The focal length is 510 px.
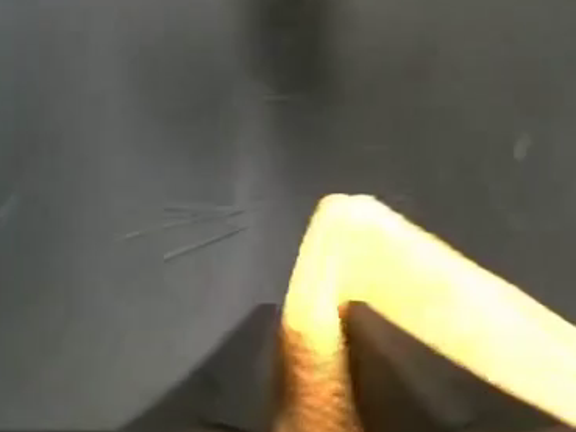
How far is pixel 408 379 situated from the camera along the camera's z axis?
7.1cm

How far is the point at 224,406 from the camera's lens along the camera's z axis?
62mm

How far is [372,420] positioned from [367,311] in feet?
0.072

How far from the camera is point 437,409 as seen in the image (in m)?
0.063

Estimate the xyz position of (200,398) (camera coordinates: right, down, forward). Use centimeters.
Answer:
(-1.1, 2.4, 6.4)

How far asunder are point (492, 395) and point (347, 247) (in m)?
0.049

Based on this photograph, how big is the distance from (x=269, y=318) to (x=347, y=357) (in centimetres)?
1.8

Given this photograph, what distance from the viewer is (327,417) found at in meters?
0.099

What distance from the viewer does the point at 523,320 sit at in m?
0.112

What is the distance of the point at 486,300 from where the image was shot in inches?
4.45

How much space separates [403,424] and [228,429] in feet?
0.097

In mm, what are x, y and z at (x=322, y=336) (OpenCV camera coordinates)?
(7, 25, 104)

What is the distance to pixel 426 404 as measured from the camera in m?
0.065

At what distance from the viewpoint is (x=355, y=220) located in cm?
10.8

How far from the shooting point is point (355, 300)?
113 millimetres

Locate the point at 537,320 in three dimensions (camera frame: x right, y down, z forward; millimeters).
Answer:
(55, 23, 112)
